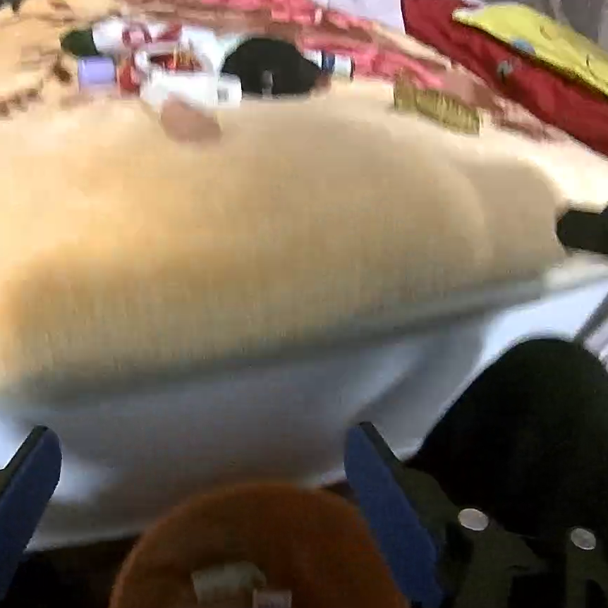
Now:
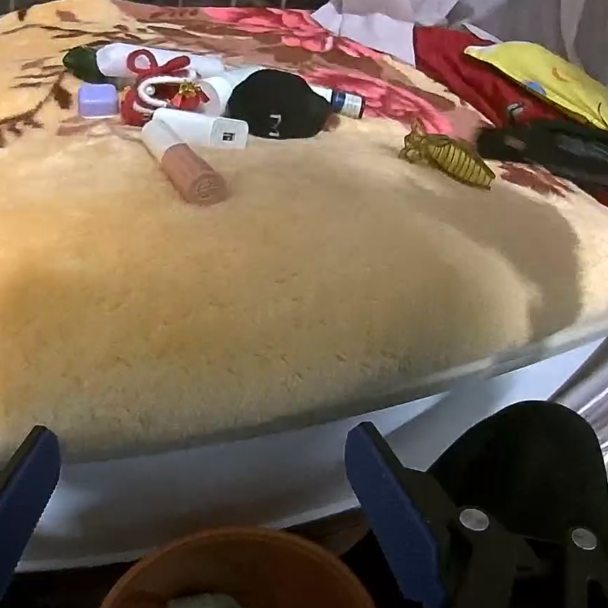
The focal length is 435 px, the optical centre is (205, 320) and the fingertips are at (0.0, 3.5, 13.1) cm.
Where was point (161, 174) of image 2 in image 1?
[160, 131]
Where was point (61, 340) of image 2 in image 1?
[73, 277]
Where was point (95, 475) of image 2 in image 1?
[108, 434]
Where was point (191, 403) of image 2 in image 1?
[198, 329]
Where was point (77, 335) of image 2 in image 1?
[88, 271]
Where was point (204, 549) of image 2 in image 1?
[222, 508]
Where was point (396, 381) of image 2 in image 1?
[398, 310]
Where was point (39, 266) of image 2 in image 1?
[49, 215]
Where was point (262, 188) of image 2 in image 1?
[254, 137]
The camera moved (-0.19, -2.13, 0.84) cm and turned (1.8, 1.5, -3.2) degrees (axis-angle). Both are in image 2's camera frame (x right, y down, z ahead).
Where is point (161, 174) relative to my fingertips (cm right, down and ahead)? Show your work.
Same point in image 1: (160, 131)
Lens distortion: too large to triangulate
Depth by eye ≈ 20.0 cm
Right of the camera ≈ -2.1 cm
Down from the camera ≈ -7.0 cm
From the fingertips = (right, down, depth) - fingertips = (-2.1, -7.0, 20.0) - (0.0, 3.5, 13.1) = (-2.1, -10.5, 6.9) cm
Is that point where the fingertips would close? no
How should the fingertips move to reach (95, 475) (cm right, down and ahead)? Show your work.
Same point in image 1: (108, 434)
Lens distortion: too large to triangulate
Depth by eye ≈ 24.5 cm
Right of the camera ≈ -6.6 cm
Down from the camera ≈ 9.4 cm
From the fingertips = (right, down, depth) - fingertips = (-6.6, 9.4, 24.5) - (0.0, 3.5, 13.1) = (-6.6, 5.9, 11.4) cm
Is that point where the fingertips would close? no
